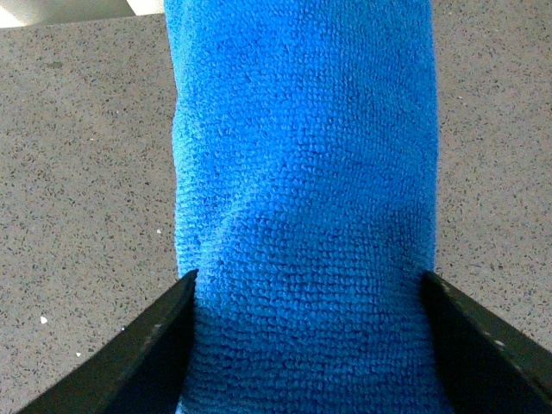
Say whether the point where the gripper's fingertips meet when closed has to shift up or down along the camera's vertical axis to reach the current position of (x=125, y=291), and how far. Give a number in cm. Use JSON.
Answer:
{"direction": "down", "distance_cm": 3.8}

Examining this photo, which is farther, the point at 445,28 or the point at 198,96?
the point at 445,28

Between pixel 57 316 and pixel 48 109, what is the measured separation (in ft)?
0.574

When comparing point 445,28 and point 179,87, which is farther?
point 445,28

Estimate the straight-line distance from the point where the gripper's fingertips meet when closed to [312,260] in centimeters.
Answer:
2.1

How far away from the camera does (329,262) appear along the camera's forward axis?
8.3cm

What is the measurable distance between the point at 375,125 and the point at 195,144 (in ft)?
0.174

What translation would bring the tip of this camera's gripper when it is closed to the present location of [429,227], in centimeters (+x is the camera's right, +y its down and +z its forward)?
(3.8, -1.7, 0.2)

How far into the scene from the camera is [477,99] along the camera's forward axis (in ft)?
0.916

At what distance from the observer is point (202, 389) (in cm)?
7.9

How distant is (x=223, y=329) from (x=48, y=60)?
13.29 inches

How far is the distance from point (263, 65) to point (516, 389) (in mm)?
97

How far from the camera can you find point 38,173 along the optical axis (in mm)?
281

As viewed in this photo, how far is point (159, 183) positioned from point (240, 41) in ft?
0.629

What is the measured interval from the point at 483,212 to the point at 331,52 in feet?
0.712

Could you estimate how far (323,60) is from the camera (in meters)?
0.098

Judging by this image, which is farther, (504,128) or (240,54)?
(504,128)

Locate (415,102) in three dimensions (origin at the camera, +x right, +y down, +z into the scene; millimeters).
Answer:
(45, -35, 110)

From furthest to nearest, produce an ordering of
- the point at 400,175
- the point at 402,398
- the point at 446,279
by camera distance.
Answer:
1. the point at 446,279
2. the point at 400,175
3. the point at 402,398

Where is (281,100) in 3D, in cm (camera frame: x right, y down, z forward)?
(0.2, -3.1, 9.5)

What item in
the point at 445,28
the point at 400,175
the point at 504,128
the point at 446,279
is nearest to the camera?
the point at 400,175

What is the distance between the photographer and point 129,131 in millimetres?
285

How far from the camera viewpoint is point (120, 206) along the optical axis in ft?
0.889

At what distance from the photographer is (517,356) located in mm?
66

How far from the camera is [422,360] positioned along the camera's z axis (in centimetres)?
8.2

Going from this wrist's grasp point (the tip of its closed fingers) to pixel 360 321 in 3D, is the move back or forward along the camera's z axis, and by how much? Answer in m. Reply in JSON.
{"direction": "back", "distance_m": 0.021}

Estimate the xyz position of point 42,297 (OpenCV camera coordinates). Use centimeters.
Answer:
(-17.7, 6.5, 25.9)
